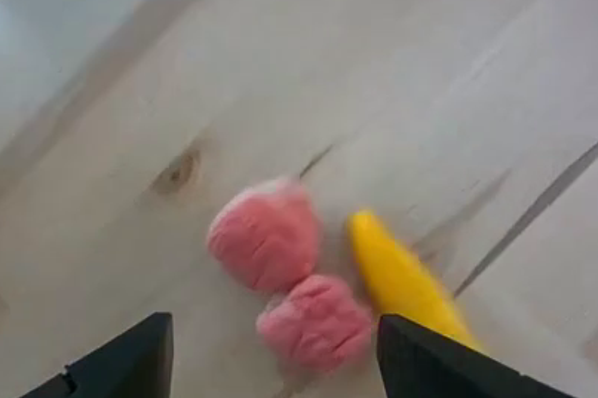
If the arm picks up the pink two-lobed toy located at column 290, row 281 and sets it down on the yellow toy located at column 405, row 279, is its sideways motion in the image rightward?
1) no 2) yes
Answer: 2)
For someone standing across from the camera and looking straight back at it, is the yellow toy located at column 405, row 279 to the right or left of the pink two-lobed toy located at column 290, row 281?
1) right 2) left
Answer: 2)
